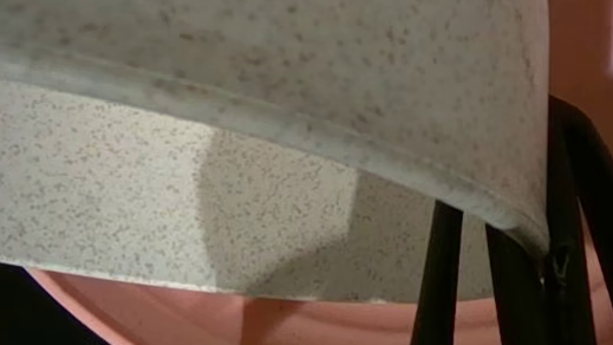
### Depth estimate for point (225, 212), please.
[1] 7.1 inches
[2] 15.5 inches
1

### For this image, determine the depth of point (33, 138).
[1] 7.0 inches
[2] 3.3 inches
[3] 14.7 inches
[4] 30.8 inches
1

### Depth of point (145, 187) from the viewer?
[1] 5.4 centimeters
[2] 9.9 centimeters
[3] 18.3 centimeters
3

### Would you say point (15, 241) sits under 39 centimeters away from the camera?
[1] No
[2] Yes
2

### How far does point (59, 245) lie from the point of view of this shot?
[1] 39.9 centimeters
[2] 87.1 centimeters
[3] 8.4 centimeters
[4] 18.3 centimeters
4

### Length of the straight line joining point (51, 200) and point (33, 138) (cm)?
1.4 centimeters

